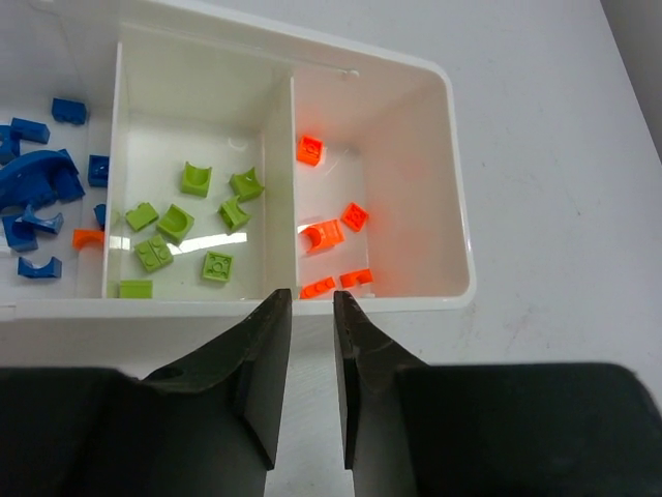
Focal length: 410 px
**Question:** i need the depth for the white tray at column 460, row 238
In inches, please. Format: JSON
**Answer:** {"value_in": 9}

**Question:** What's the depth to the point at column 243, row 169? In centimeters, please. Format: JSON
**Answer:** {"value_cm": 27}

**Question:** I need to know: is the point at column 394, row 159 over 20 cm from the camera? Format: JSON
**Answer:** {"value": true}

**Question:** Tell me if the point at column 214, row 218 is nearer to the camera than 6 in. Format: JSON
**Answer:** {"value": false}

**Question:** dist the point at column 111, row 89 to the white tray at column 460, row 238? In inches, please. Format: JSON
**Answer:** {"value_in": 8}

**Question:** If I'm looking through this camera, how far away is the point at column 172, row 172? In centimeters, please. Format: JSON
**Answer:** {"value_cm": 25}

